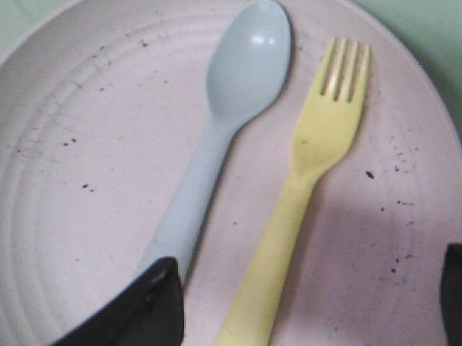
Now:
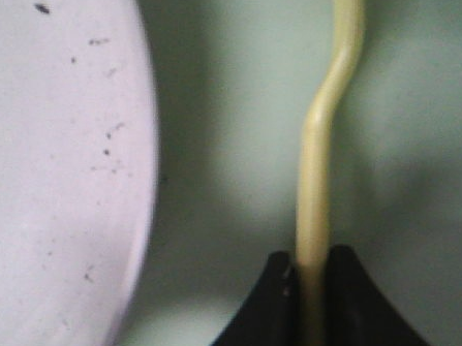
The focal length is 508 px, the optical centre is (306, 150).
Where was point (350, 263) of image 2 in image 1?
on the gripper
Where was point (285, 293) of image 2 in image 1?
on the gripper
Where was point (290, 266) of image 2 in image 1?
on the gripper
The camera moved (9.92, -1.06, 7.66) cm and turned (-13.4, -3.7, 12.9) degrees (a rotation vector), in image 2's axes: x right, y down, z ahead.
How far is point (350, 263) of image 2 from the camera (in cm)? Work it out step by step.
Same point in image 1: it moves with the camera, so can't triangulate
Depth by eye ≈ 10.4 cm
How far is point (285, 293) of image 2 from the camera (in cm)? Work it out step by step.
Same point in image 1: it moves with the camera, so can't triangulate
Depth by eye ≈ 9.2 cm
